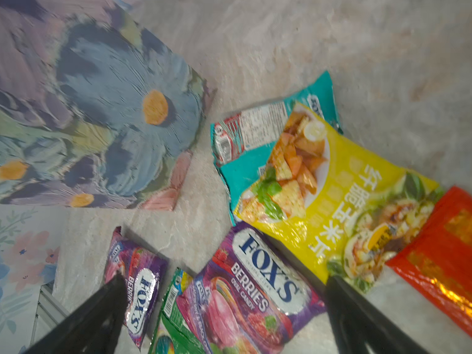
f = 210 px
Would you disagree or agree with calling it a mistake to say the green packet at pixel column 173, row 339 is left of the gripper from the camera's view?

disagree

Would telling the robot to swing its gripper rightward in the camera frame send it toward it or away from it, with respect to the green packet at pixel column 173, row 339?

away from it

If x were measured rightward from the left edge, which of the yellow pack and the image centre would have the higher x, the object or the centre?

the object

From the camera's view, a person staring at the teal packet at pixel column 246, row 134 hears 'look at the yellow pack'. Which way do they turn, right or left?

right

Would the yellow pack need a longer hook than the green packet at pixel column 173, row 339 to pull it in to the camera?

no

